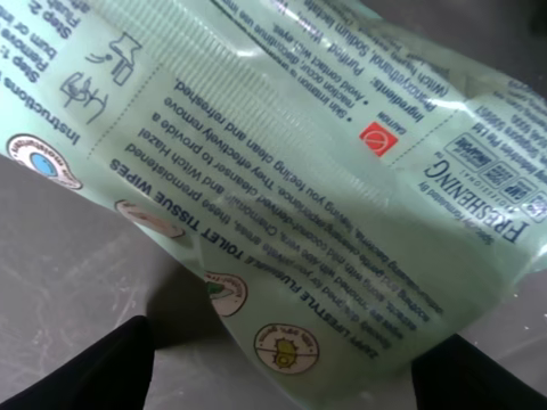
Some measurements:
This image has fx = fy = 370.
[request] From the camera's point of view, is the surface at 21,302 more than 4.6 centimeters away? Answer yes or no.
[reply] Yes.
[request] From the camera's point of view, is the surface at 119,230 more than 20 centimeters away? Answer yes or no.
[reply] No.
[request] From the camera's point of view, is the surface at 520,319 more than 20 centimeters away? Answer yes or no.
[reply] No.
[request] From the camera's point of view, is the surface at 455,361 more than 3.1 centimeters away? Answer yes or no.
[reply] Yes.
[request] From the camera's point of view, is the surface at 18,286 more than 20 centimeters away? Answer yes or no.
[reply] No.
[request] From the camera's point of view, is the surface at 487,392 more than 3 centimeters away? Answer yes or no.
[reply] Yes.
